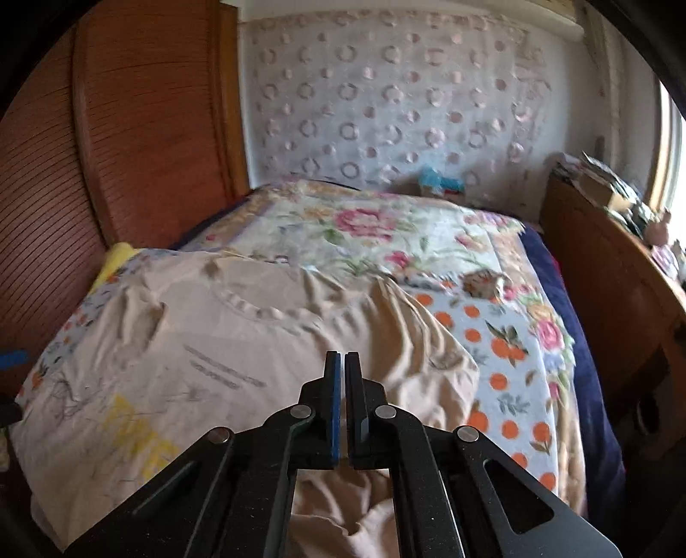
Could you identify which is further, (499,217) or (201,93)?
(499,217)

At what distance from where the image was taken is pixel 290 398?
226 millimetres

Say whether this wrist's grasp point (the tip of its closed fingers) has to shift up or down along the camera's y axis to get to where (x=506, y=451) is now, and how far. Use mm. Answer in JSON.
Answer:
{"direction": "down", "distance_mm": 106}

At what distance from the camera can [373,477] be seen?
170 mm

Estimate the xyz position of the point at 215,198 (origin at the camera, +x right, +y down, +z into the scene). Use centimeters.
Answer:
(-60.3, -44.8, 109.4)

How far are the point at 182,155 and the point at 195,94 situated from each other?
0.292 metres

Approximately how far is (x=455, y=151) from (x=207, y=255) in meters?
1.808

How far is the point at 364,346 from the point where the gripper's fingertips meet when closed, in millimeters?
145

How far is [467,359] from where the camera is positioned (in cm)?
24.7

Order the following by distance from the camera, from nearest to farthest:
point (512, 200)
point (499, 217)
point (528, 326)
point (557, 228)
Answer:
point (528, 326) < point (499, 217) < point (557, 228) < point (512, 200)

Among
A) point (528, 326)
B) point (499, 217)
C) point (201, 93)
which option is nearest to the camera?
point (528, 326)

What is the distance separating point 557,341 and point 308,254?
83.8 cm

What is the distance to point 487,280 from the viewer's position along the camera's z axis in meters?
0.696

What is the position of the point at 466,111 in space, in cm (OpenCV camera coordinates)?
(84.0, -123.3, 133.8)

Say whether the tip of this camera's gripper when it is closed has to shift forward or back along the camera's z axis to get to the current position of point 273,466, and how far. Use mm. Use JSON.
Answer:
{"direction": "back", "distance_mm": 74}

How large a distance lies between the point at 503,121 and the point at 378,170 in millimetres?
1023

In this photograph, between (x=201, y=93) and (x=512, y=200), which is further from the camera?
(x=512, y=200)

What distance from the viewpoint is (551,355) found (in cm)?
53.8

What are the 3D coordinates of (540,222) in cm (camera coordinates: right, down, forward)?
(151.6, -53.9, 156.5)

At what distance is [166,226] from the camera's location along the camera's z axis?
2.814 ft

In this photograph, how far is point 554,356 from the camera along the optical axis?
533 mm

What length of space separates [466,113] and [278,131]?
1415 mm

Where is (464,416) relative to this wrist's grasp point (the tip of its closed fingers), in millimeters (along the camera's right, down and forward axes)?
(108, 73, 72)

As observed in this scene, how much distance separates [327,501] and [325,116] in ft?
6.809

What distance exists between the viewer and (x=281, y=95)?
1.566 meters

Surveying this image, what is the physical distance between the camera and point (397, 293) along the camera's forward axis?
0.322 m

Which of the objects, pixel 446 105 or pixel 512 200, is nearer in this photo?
pixel 446 105
